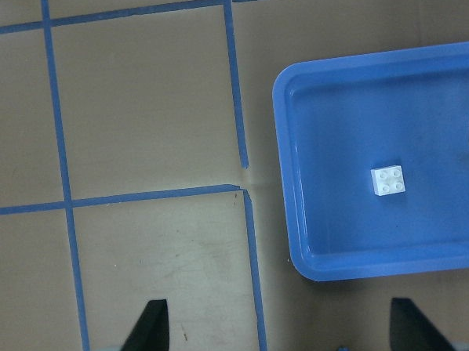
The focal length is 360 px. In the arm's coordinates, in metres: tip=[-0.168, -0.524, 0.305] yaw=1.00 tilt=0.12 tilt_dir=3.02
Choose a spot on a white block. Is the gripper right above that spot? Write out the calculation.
White block: pixel (387, 179)
Spot straight below the gripper: (277, 216)
Error right in the picture ≈ 0.132 m
Error up in the picture ≈ 0.046 m
Picture right, in the arm's axes = (cos(yaw), sin(yaw)) = (cos(1.00), sin(1.00)) = (0.540, 0.841)
Picture up, in the arm's axes = (-sin(yaw), cos(yaw)) = (-0.841, 0.540)
Move = error right × picture right + error up × picture up = 0.132 × (0.540, 0.841) + 0.046 × (-0.841, 0.540) = (0.033, 0.136) m
Goal = tip + move = (-0.168, -0.524) + (0.033, 0.136) = (-0.135, -0.388) m
Length of the move = √(0.033² + 0.136²) = 0.140 m
Lined up (within 0.02 m)? 0.140 ≥ 0.02, so no
